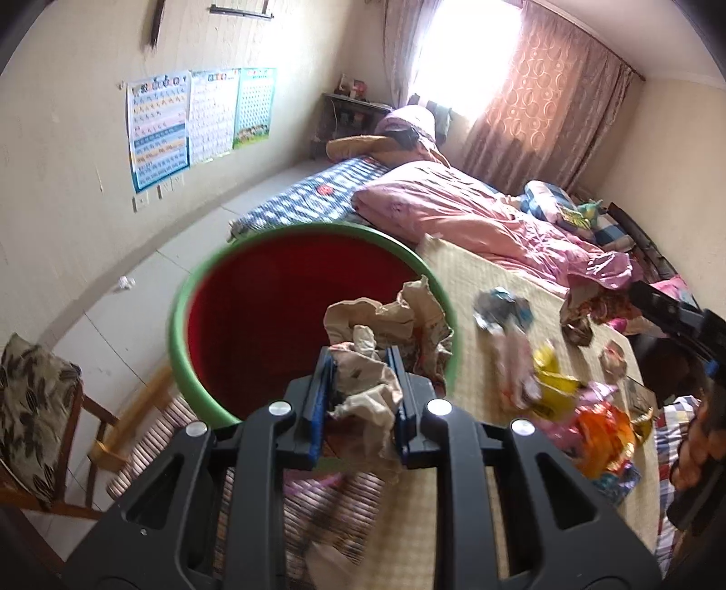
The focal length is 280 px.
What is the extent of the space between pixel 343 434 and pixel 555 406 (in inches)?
9.26

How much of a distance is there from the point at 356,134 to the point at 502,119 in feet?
4.810

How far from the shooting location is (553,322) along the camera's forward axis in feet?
1.240

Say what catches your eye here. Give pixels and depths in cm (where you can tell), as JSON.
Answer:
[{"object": "red bin", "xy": [291, 318], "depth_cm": 34.7}, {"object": "pink quilt", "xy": [477, 218], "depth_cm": 97.7}, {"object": "wooden chair", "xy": [36, 409]}]

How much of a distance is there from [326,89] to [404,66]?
0.786 metres

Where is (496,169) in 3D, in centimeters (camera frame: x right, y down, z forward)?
(133.2, -114.0, 237.0)

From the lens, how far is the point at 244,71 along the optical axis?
123.1 cm

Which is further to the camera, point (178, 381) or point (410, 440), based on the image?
point (178, 381)

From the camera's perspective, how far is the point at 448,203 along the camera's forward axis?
1035mm

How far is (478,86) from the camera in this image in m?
1.983

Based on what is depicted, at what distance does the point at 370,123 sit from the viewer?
2.463m

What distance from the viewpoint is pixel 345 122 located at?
8.242ft

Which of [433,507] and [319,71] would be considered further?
[319,71]

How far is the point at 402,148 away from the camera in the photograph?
5.184 feet

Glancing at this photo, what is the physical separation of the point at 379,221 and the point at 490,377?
2.758 feet

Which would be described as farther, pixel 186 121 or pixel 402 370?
pixel 186 121

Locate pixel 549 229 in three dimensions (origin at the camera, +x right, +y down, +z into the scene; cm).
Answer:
(110.9, -32.5, 136.0)

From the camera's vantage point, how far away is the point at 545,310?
39.2 centimetres
